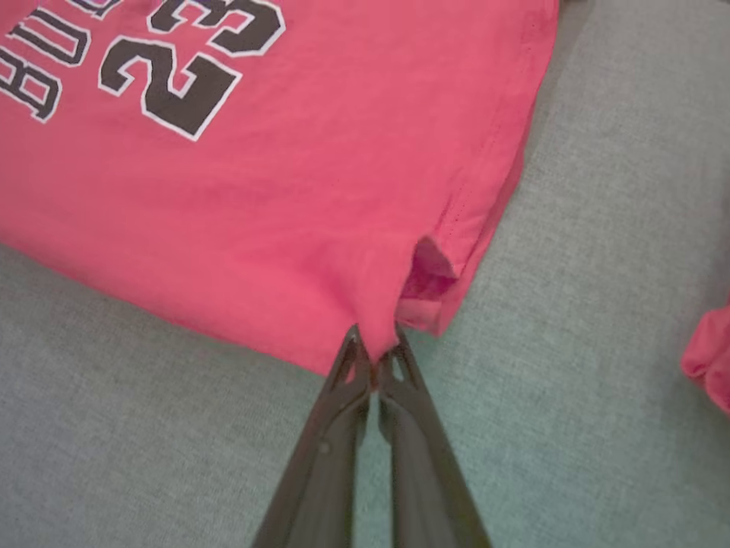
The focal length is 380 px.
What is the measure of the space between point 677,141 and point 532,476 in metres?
0.180

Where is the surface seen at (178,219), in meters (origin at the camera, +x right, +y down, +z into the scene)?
(-0.083, -0.024, 0.168)

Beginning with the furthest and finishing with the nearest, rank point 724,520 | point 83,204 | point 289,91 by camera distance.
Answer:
point 289,91 > point 83,204 > point 724,520

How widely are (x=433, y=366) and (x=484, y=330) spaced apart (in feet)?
0.086

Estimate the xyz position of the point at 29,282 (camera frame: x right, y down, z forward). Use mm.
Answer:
(-157, 4, 172)

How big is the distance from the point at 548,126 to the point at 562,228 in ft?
0.186

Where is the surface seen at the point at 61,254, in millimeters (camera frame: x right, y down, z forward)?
(-129, -8, 159)

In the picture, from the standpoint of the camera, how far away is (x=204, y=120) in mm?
189

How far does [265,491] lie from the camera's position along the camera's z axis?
0.461ft

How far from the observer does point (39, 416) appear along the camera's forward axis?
0.155m

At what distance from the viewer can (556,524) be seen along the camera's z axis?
0.132m

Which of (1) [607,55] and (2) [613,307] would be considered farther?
(1) [607,55]

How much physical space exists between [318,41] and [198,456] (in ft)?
0.690

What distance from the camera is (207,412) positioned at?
15.0cm

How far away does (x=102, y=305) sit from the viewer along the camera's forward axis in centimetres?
16.6

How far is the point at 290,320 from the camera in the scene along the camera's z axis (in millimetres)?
133

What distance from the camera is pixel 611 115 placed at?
0.636ft

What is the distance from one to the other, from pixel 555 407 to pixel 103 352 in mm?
192

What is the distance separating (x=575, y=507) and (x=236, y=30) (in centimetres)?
27.4

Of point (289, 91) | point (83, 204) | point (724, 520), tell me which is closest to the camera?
point (724, 520)

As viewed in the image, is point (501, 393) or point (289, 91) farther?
point (289, 91)

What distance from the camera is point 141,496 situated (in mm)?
144
